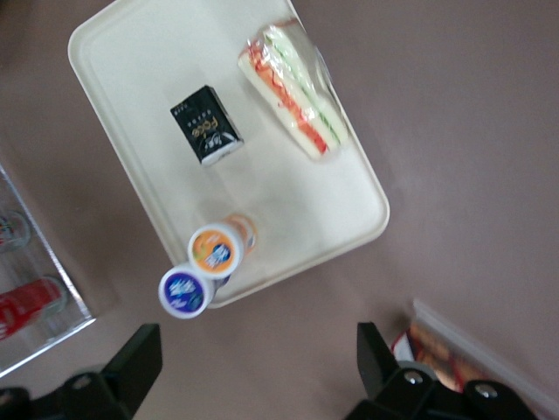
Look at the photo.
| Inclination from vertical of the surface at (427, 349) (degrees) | 21 |
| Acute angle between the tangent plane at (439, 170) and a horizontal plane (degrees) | 0 |
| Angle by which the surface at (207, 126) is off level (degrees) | 3 |
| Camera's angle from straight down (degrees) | 12 |
